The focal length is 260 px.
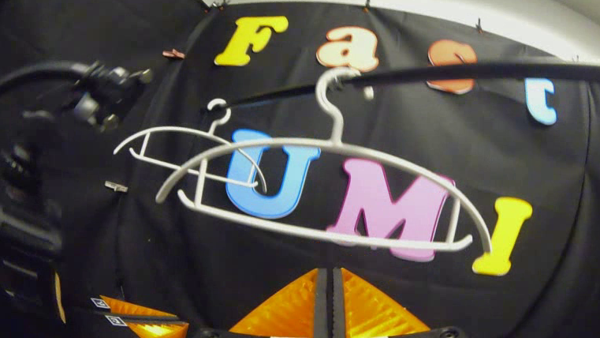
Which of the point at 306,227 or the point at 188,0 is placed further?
the point at 188,0

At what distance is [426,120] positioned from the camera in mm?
684

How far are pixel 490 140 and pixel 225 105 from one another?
0.756 metres

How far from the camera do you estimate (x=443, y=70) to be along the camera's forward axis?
0.522 ft

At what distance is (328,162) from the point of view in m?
0.700

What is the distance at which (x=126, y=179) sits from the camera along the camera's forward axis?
86.3 cm

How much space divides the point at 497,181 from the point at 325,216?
53.3cm

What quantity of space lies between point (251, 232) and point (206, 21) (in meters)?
1.124

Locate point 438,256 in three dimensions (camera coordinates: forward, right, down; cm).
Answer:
(58.8, 37.8, 28.5)

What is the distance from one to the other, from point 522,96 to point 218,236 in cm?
119.8

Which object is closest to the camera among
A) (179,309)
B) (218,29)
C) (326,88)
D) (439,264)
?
(326,88)

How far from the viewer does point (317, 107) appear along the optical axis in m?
0.783

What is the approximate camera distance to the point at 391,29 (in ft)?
2.575

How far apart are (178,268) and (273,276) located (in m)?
0.381

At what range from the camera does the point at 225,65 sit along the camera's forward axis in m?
0.895

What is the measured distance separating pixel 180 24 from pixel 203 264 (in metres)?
1.226

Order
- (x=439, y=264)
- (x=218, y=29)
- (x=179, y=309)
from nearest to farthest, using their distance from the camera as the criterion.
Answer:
(x=439, y=264)
(x=179, y=309)
(x=218, y=29)

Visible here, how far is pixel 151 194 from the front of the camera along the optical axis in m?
0.836

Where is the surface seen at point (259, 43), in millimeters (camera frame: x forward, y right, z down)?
(882, -174, -563)

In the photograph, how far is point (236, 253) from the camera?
74.7 centimetres

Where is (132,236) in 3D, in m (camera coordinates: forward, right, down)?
(0.844, -0.707, 0.325)

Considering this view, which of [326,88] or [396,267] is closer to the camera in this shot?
[326,88]

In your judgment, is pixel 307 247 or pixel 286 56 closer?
pixel 307 247
